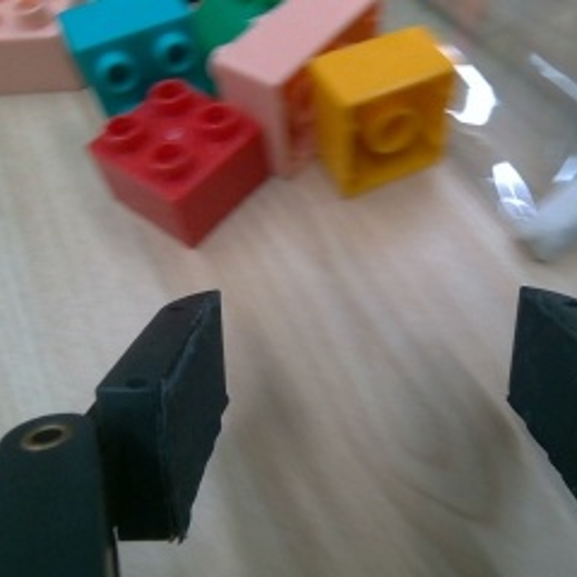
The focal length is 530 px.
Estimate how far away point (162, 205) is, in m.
0.125
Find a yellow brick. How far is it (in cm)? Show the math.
Pixel: (381, 78)
Edge pixels: (317, 131), (454, 86)
Size in the image = √((454 - 317)² + (131 - 86)²) = 144 px
Real size ≈ 3.5 cm
Distance from the camera = focal length · real size / size in the image = 530 · 3.5 / 144 = 12.9 cm
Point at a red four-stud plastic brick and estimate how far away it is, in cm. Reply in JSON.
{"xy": [176, 150], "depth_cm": 12.4}
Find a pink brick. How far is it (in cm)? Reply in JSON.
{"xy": [258, 66], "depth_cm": 12.4}
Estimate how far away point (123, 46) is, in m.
0.133
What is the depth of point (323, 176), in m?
0.147
